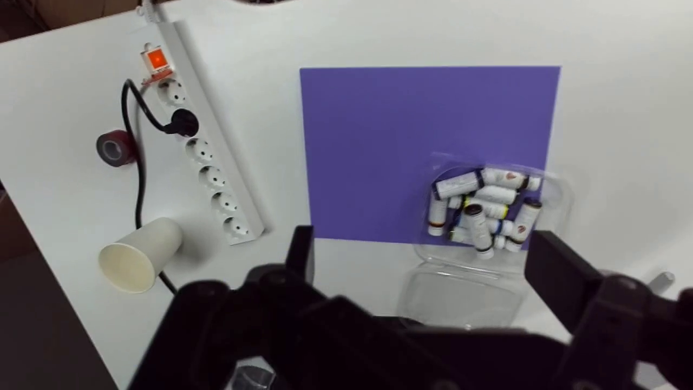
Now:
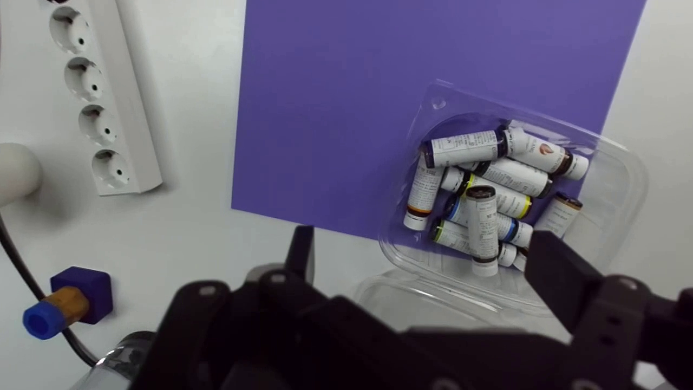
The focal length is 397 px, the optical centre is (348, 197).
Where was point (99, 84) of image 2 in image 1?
[218, 178]
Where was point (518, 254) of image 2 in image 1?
[507, 240]
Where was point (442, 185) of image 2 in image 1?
[448, 206]
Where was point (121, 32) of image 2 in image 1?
[226, 142]
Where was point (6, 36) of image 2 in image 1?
[150, 154]
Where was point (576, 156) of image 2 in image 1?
[531, 177]
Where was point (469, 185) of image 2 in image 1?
[466, 204]
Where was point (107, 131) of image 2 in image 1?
[227, 204]
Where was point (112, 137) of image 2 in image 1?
[232, 208]
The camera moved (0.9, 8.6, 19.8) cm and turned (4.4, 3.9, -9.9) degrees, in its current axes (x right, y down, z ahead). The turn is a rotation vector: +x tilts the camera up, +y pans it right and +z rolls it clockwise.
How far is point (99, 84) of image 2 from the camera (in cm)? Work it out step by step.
Same point in image 1: (218, 178)
Lens distortion: small
With the camera's turn undone = (218, 178) rotated by (-4.4, -3.9, 9.9) degrees = (191, 183)
Parallax in y = 183 − 84 = 99 px
Pixels from centre = 183 − 197 = -14 px
Depth = (focal length × move down − pixels from centre × move ahead) / parallax = (397 × 8.6 − (-14) × 19.8) / 99 = (3414.2 − (-277.2)) / 99 = 3691.4 / 99 = 37.3 cm
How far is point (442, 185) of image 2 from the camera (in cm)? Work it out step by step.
Same point in image 1: (448, 206)
Lens distortion: small
With the camera's turn undone = (448, 206) rotated by (-4.4, -3.9, 9.9) degrees = (415, 251)
Parallax in y = 251 − 185 = 66 px
Pixels from centre = 251 − 197 = 54 px
Depth = (focal length × move down − pixels from centre × move ahead) / parallax = (397 × 8.6 − 54 × 19.8) / 66 = (3414.2 − 1069.2) / 66 = 2345 / 66 = 35.5 cm
